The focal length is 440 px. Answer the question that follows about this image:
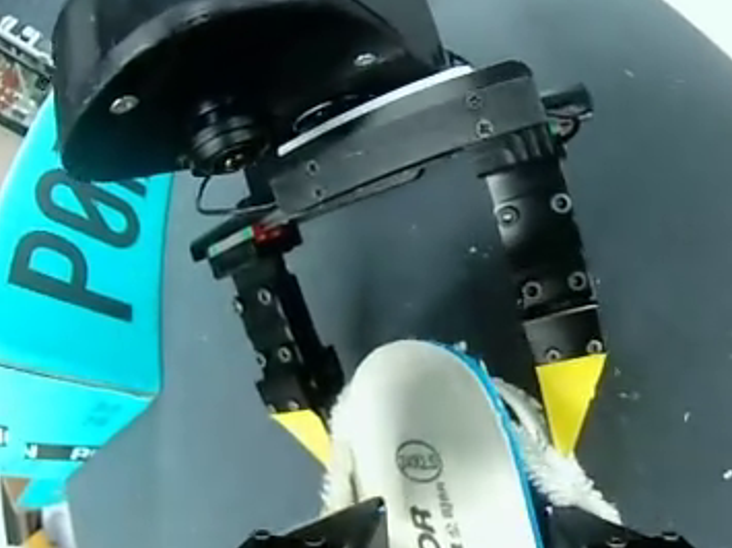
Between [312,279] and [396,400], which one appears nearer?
[396,400]

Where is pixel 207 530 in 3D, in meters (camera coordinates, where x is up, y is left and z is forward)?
(-0.134, 0.097, 0.202)

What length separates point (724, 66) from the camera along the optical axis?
144 mm

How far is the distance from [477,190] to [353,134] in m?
0.095

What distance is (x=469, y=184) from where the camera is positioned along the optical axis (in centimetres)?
18.8

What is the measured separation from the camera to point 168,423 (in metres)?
0.245

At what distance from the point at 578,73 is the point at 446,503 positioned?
0.200 meters

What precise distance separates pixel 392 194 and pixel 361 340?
71mm

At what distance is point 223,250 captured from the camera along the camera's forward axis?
14.1 cm

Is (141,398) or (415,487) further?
(141,398)

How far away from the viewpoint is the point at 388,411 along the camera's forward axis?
0.397 ft

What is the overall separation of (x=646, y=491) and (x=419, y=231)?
13.9cm

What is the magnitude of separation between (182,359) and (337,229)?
12.9 centimetres

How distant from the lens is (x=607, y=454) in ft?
0.392

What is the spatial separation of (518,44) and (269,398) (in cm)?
21.6

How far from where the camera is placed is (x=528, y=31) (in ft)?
0.690

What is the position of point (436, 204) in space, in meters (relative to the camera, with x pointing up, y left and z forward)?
(0.031, -0.030, 0.193)

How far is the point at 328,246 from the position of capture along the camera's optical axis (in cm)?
21.7

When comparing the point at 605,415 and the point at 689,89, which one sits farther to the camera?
the point at 689,89

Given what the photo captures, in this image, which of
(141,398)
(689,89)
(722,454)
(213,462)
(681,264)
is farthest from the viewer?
(141,398)

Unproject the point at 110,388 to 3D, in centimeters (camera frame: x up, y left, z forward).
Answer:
(-6.4, 17.3, 24.5)

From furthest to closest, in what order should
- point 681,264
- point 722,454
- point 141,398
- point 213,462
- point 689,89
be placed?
1. point 141,398
2. point 213,462
3. point 689,89
4. point 681,264
5. point 722,454

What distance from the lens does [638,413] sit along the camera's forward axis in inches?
4.69
